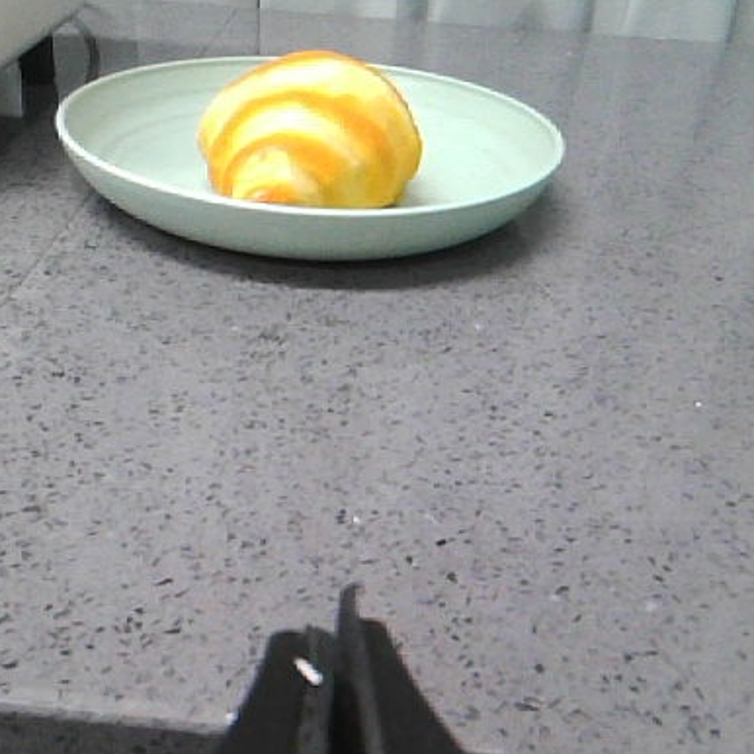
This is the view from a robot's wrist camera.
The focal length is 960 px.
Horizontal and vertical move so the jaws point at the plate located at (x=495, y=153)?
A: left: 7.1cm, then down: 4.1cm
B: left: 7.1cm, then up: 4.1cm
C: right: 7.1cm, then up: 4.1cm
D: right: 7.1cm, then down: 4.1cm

C

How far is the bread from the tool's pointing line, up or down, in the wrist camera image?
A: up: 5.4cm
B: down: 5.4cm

A

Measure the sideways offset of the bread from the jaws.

left: 0.5cm

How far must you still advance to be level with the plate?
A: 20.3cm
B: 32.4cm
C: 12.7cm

B

